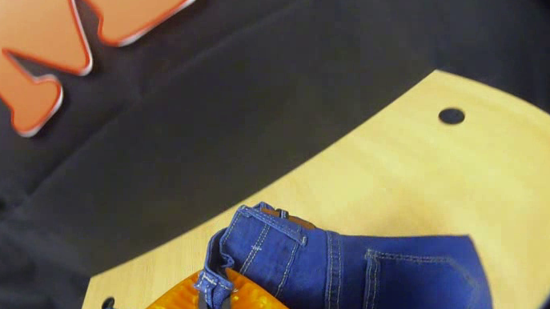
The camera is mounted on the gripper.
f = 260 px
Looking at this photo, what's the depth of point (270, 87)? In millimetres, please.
It's about 398 mm away.

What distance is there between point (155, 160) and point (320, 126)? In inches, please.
My estimate is 12.1 in.

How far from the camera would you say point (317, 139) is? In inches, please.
Depth: 19.5 in.

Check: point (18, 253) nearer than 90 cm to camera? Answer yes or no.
Yes.

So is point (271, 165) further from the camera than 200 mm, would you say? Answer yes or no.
Yes.

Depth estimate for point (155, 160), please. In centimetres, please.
It's roughly 40.0 cm from the lens.

